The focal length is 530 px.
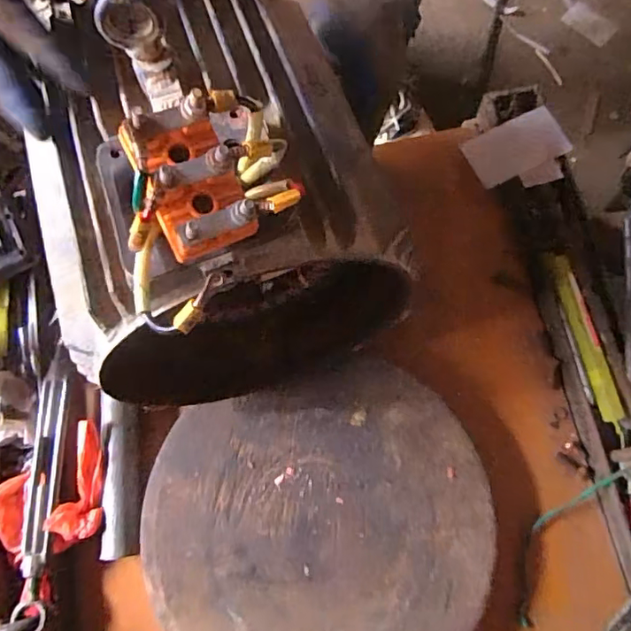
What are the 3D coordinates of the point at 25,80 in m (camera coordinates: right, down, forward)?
(-0.167, -0.136, 0.311)

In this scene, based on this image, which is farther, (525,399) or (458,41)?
(458,41)

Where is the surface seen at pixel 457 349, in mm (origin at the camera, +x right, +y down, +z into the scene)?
(145, 34, 540)

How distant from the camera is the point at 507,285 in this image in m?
0.540

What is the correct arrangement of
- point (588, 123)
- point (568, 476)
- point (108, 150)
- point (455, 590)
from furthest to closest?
point (588, 123) → point (568, 476) → point (455, 590) → point (108, 150)

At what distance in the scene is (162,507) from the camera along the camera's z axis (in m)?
0.470

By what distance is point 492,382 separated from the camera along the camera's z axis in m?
0.529

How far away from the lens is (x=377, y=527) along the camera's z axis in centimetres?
45.4

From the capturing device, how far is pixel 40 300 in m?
0.543

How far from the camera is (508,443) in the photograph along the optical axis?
1.682ft

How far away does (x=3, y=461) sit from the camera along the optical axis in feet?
1.700

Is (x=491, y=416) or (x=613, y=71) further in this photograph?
(x=613, y=71)

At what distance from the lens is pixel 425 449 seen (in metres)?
0.465

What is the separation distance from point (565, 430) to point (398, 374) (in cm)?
17.6

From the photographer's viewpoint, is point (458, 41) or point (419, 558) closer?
point (419, 558)

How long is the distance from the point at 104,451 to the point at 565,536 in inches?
17.03

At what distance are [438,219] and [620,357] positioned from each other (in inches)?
8.69

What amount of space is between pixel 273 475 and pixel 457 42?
2.372 ft

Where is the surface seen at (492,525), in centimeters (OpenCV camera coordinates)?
(15.1, 17.8, 44.9)

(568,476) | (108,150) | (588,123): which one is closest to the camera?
(108,150)

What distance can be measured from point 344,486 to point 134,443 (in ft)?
0.648

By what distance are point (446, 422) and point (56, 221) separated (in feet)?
1.134

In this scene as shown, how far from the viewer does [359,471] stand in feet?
1.535
